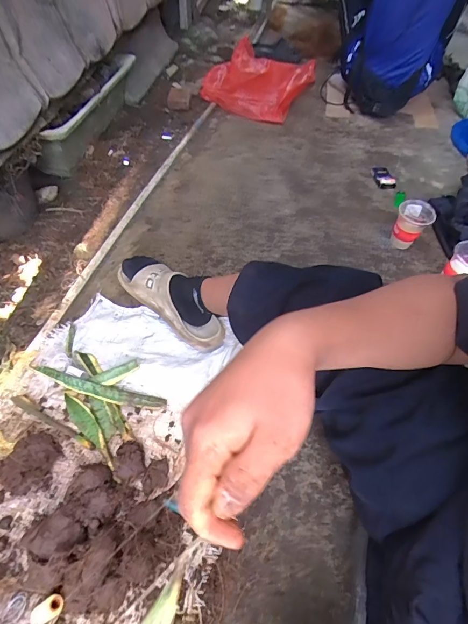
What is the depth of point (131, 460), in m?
0.60
